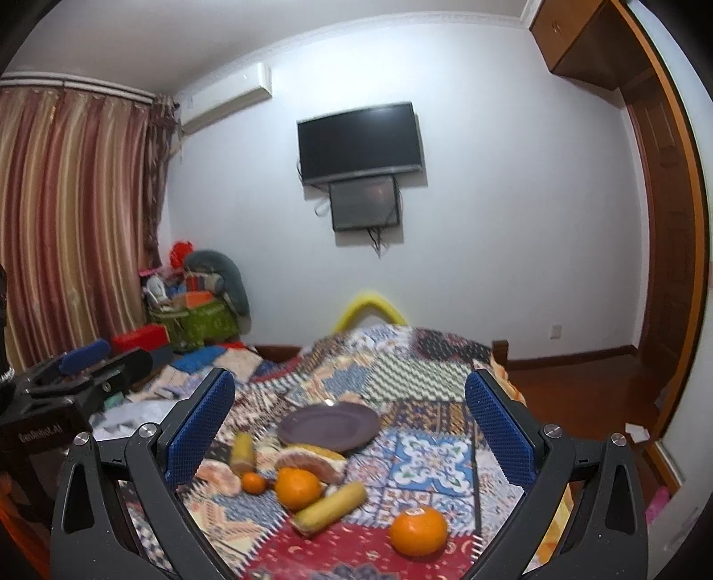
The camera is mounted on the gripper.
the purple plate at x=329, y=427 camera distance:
0.48 metres
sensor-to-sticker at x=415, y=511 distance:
0.23 metres
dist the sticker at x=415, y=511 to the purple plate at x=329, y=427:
0.28 metres
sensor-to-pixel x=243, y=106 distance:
1.60 metres
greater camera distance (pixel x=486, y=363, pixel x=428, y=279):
pixel x=428, y=279
